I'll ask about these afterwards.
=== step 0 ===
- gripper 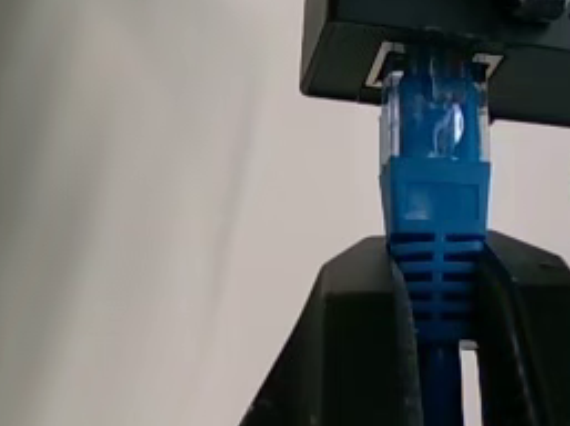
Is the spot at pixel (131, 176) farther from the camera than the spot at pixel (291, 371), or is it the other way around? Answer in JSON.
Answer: {"estimate": "spot at pixel (131, 176)"}
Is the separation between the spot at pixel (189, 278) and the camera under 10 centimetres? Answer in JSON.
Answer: {"estimate": false}
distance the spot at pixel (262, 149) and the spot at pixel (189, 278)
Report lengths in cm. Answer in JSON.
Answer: {"estimate_cm": 6.5}
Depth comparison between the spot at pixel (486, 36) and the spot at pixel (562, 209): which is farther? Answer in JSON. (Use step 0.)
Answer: {"estimate": "spot at pixel (562, 209)"}
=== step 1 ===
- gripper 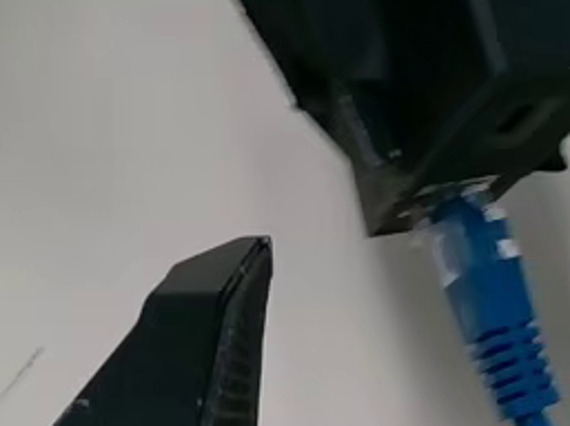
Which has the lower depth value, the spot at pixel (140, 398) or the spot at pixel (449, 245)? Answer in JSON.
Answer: {"estimate": "spot at pixel (140, 398)"}
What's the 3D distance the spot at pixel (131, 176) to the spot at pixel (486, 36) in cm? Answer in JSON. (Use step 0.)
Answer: {"estimate_cm": 15.8}
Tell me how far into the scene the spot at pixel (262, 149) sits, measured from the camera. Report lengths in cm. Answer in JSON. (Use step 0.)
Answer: {"estimate_cm": 30.0}
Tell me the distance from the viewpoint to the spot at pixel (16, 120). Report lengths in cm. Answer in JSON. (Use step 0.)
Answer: {"estimate_cm": 20.8}
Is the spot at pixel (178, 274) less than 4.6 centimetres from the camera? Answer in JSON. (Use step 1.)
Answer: {"estimate": false}
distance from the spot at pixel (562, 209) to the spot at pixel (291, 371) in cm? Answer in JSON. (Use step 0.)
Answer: {"estimate_cm": 60.3}
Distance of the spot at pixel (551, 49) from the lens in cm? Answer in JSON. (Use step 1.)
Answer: {"estimate_cm": 9.2}
